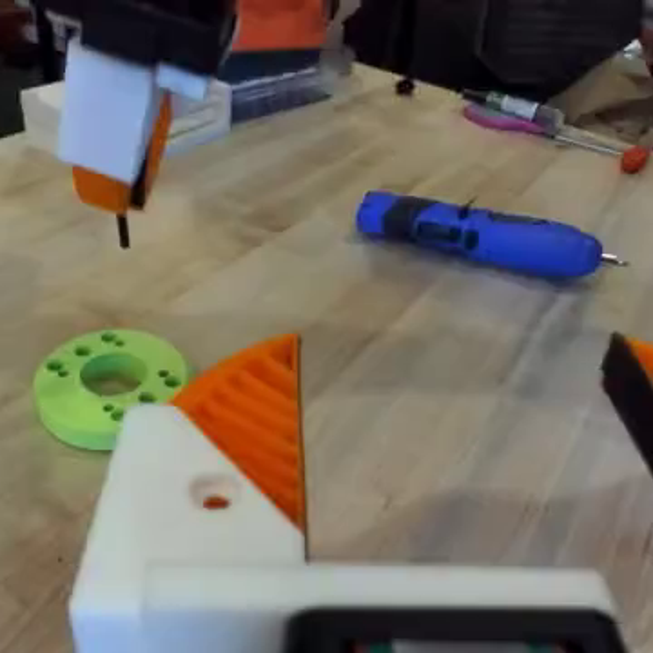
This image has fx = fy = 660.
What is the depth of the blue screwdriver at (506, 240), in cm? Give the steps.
True size ≈ 23.2 cm
Edge pixels: (357, 211), (622, 264)
Apparent size = √((622 − 357)² + (264 − 211)²) = 270 px
Distance = focal length × true size ÷ apparent size = 660 × 23.2 ÷ 270 = 56.7 cm
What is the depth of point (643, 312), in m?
0.533
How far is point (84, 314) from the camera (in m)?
0.456
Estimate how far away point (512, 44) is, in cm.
139.9
